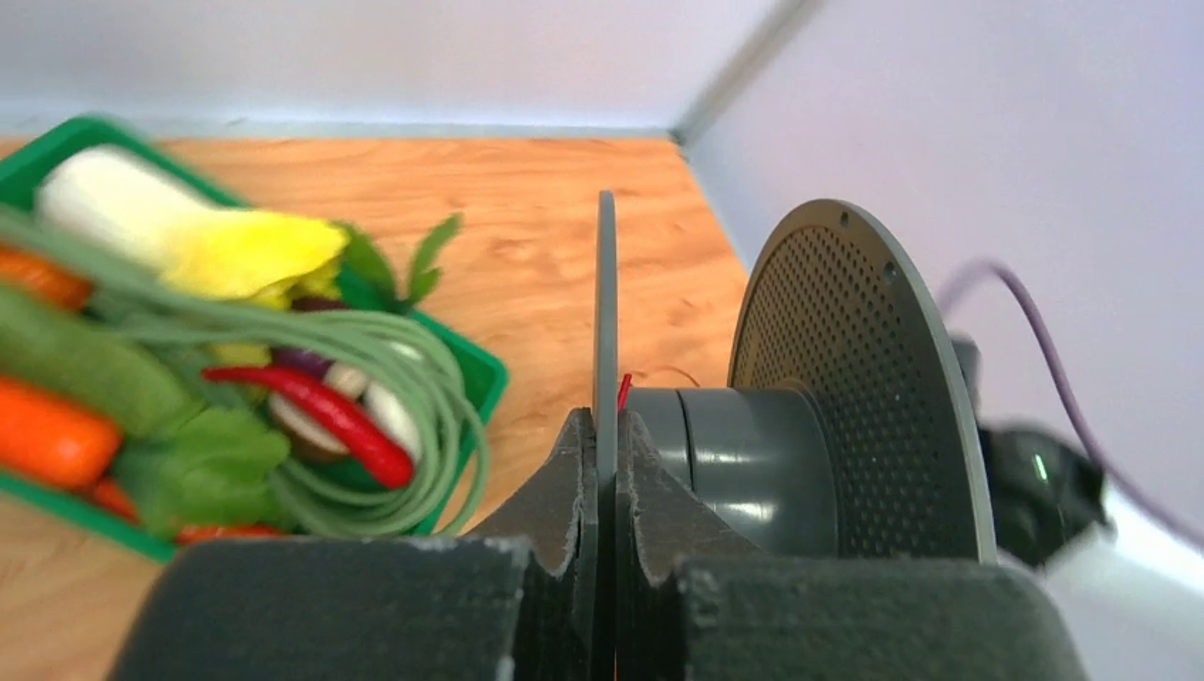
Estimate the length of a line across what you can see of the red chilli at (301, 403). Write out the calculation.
Physical span ~ 14.0 cm
Endpoints: (240, 366), (414, 471)
Span in pixels = sqrt((414 - 240)**2 + (471 - 366)**2) = 203 px
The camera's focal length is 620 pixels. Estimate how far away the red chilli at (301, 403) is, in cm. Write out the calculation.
Depth = focal length * physical span / span in pixels = 620 * 14.0 / 203 = 42.8 cm
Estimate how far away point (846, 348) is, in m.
0.158
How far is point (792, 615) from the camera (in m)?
0.031
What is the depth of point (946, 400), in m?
0.119
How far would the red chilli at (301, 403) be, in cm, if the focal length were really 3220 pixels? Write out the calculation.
Depth = focal length * physical span / span in pixels = 3220 * 14.0 / 203 = 222.1 cm
